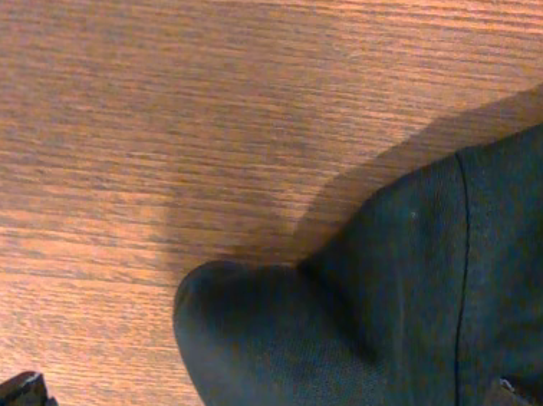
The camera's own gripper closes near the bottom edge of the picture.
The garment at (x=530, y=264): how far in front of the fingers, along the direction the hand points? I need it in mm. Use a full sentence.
Along where the gripper points, the separation between its tips and the garment at (x=530, y=264) is 74 millimetres.

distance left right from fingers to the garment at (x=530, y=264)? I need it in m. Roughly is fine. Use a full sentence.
For the fingers to line up with the garment at (x=530, y=264), the hand should shift 0.09 metres right.

